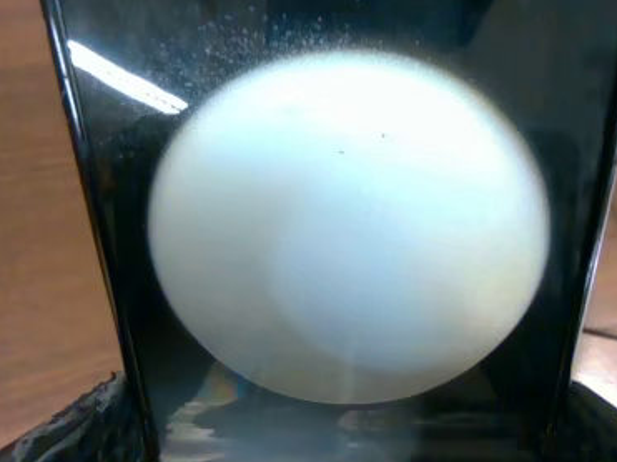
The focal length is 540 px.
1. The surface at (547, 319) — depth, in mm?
The surface at (547, 319) sits about 82 mm away.
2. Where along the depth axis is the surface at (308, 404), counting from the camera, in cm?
Roughly 9.1 cm.
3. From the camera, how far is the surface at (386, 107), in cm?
Roughly 7.1 cm.
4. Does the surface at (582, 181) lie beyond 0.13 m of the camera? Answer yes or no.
no
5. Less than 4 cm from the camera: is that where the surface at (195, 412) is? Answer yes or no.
no
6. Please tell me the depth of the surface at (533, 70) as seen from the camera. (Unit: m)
Close to 0.069 m.
